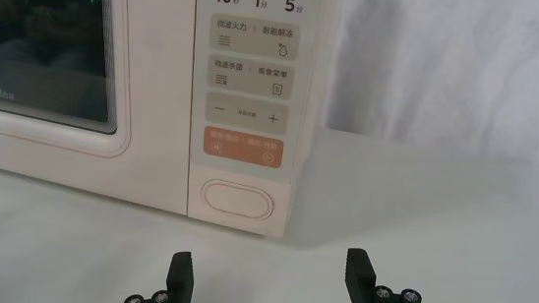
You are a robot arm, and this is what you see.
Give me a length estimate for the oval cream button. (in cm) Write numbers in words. six centimetres
